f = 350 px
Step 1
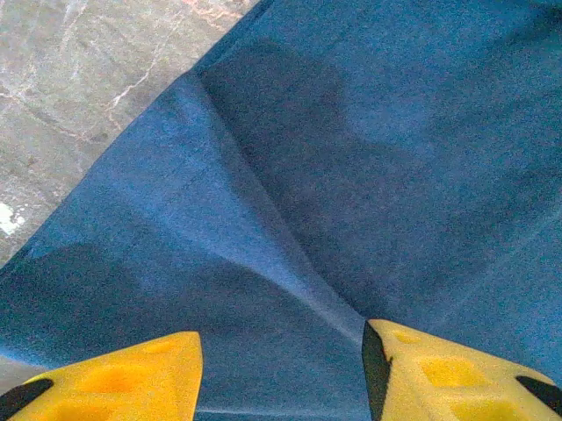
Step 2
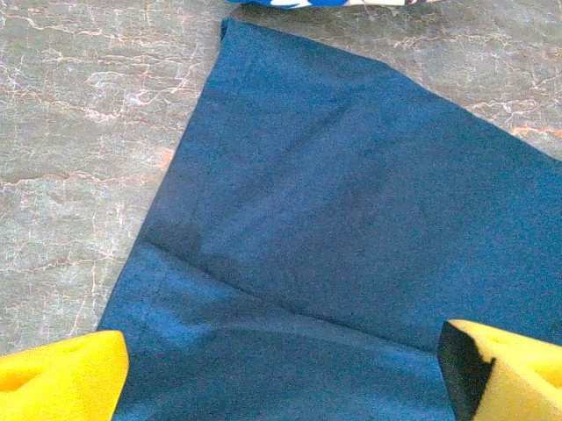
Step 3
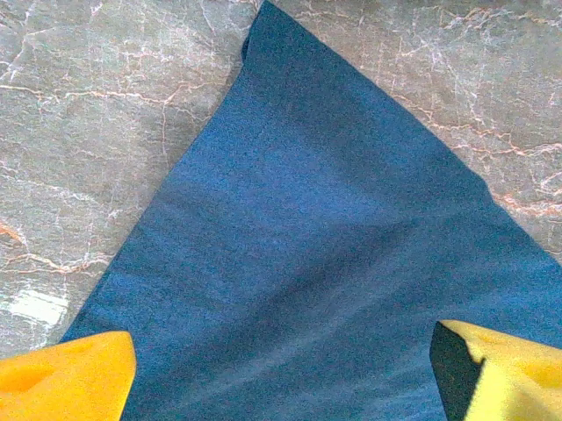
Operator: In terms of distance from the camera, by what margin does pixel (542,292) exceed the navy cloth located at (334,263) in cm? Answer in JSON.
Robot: {"estimate_cm": 4.5}
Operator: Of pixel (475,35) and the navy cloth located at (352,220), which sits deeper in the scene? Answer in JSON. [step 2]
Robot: {"estimate": "pixel (475,35)"}
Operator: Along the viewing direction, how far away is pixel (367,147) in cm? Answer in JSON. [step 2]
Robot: {"estimate_cm": 29.0}
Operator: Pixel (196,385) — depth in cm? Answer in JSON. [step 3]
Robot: {"estimate_cm": 17.2}
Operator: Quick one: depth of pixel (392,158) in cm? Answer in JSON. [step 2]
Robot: {"estimate_cm": 29.5}
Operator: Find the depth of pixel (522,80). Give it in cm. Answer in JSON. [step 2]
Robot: {"estimate_cm": 34.5}
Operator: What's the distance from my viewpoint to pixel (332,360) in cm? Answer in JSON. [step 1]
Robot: {"estimate_cm": 16.6}
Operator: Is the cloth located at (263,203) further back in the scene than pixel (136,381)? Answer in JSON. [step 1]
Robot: {"estimate": true}
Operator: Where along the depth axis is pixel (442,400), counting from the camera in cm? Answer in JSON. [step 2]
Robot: {"estimate_cm": 26.7}
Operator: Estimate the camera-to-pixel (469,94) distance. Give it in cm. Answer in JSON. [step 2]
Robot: {"estimate_cm": 32.6}
